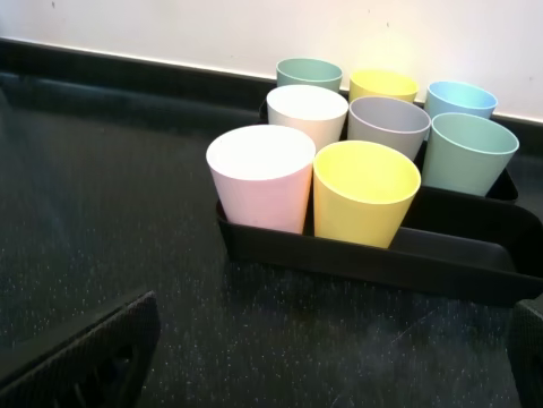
If the arm slides the yellow cup at (x=368, y=179) to the left in the image, does that move it toward or away from the teal cup at (x=460, y=175)?
1: toward
2: away from

2

Counting sideways only, which of the pink cup at (x=259, y=156) or the teal cup at (x=460, y=175) sits farther from the left side of the frame?
1: the teal cup
2: the pink cup

1

Using pixel coordinates with the origin at the top-left corner, does the pink cup at (x=259, y=156) have a larger x value than the yellow cup at (x=368, y=179)?
1: no
2: yes

1

